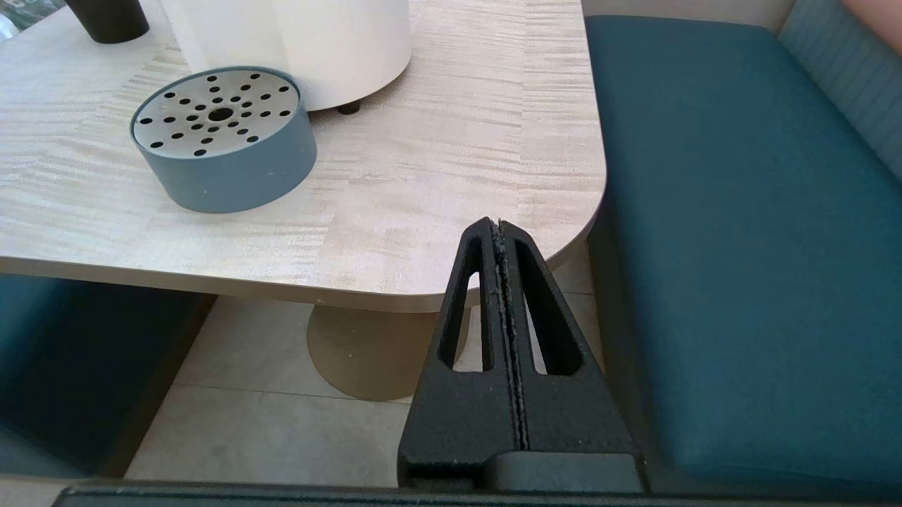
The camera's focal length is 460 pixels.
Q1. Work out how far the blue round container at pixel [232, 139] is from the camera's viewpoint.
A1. 31.3 cm

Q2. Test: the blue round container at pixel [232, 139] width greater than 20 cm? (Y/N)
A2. N

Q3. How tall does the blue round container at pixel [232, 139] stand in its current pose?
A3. 4.9 cm

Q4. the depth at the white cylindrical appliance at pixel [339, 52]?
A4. 36.5 cm

